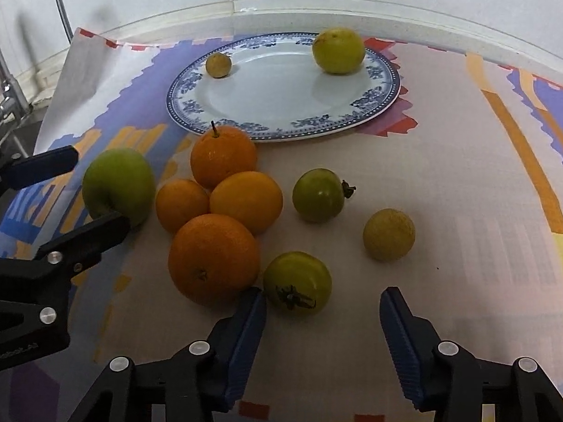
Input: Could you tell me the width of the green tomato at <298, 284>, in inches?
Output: The true width of the green tomato at <298, 284> is 1.2 inches.
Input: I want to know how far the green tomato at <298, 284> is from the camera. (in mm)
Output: Looking through the camera, the green tomato at <298, 284> is about 111 millimetres away.
